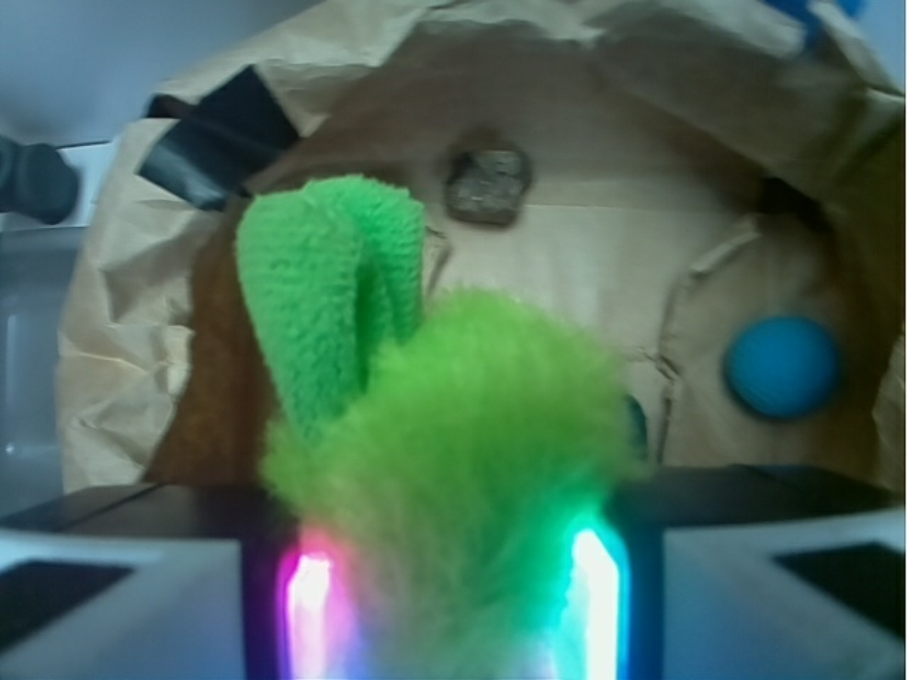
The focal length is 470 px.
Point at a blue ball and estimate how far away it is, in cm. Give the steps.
Location: (781, 367)
Endpoints: (723, 367), (839, 367)
Apparent size = 839 − 723 = 116 px
True size ≈ 4.2 cm
Depth = focal length × true size ÷ apparent size = 470 × 4.2 ÷ 116 = 17.0 cm
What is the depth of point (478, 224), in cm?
21.2
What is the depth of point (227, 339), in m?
0.210
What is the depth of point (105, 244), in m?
0.108
